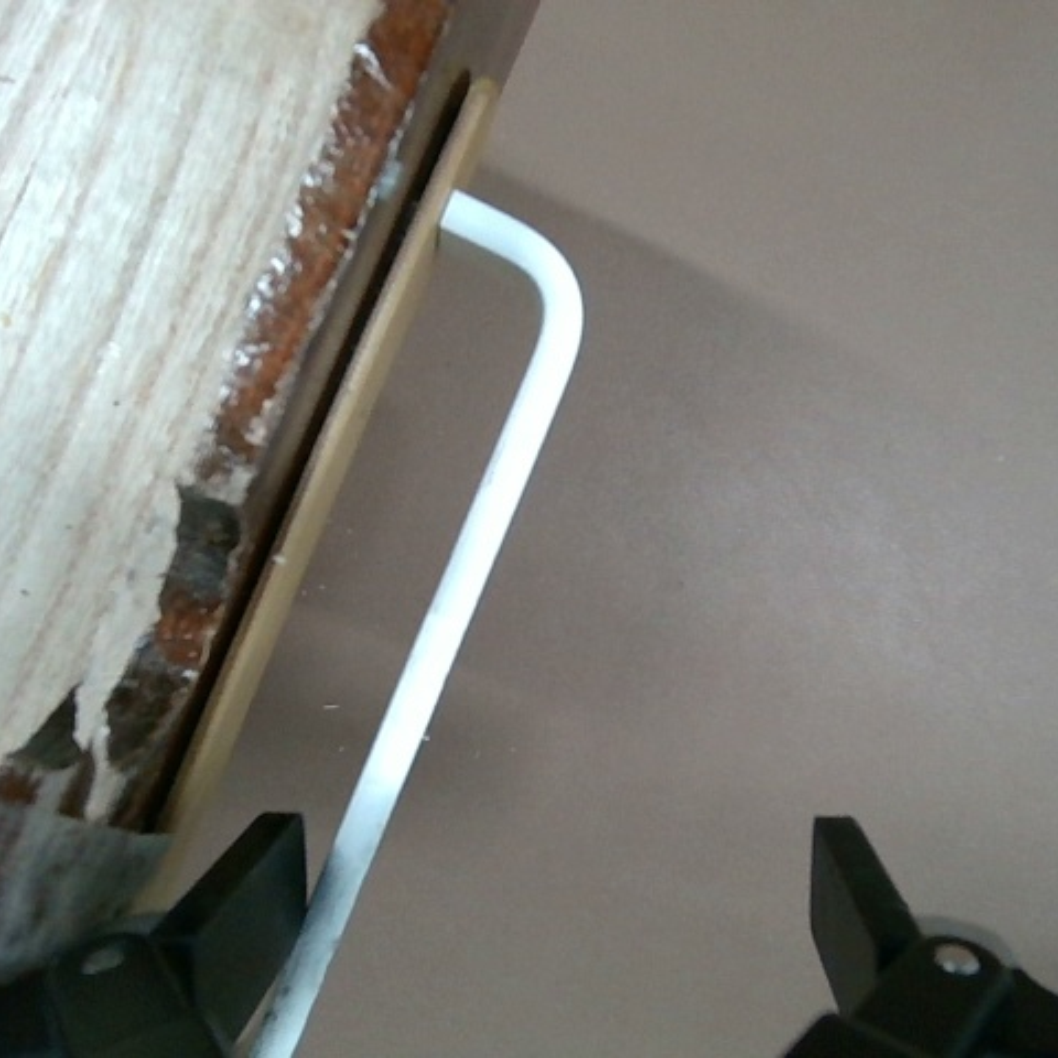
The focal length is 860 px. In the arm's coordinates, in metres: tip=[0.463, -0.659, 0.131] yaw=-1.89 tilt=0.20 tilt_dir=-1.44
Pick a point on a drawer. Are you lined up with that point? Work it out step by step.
Drawer: pixel (104, 329)
Where the gripper would land: (515, 719)
Gap right in the picture: about -0.061 m
Gap up in the picture: about 0.089 m
Picture right, in the arm's axes = (cos(yaw), sin(yaw)) = (cos(-1.89), sin(-1.89)) = (-0.314, -0.949)
Picture up, in the arm's axes = (-sin(yaw), cos(yaw)) = (0.949, -0.314)
Move = gap right * picture right + gap up * picture up = -0.061 * (-0.314, -0.949) + 0.089 * (0.949, -0.314) = (0.104, 0.030) m
Goal = tip + move = (0.463, -0.659) + (0.104, 0.030) = (0.567, -0.629) m
Distance to move = sqrt(0.104^2 + 0.030^2) = 0.108 m
Lined up (within 0.02 m)? 0.108 >= 0.02, so no
